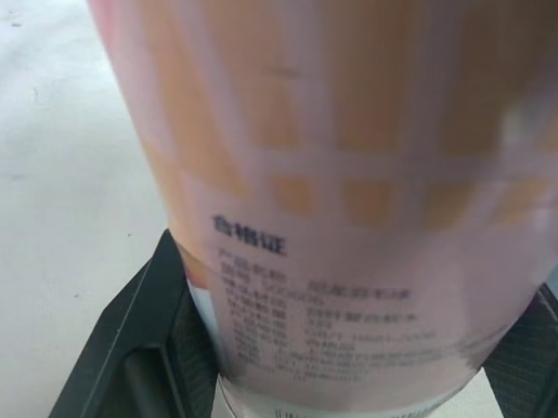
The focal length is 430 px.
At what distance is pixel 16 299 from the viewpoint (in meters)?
0.115

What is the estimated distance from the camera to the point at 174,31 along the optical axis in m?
0.044

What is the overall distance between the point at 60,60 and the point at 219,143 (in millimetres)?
182

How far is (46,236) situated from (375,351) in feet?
0.364

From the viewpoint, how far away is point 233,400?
0.258 feet

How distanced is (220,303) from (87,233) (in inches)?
3.43

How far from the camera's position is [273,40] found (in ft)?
0.132

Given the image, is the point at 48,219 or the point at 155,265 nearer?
the point at 155,265

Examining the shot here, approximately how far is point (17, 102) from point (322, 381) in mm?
172

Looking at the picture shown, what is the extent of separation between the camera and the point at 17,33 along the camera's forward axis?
20.8cm

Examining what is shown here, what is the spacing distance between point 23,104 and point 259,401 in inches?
6.27

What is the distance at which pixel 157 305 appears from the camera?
6.2 cm

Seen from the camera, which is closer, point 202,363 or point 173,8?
point 173,8

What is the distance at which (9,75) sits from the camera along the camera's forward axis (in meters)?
0.185

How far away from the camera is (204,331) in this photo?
0.067m

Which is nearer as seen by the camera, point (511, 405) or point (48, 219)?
point (511, 405)

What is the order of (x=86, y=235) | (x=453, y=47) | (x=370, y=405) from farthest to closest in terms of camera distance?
(x=86, y=235), (x=370, y=405), (x=453, y=47)

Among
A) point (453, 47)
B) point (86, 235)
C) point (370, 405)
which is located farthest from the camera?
point (86, 235)

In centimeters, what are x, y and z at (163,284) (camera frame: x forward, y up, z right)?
(6.5, -1.1, -1.7)

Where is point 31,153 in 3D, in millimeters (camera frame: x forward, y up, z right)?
(154, 20, -87)

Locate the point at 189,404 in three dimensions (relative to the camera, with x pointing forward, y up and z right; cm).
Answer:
(6.4, -2.9, -1.3)

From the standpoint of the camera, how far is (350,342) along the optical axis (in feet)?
0.174
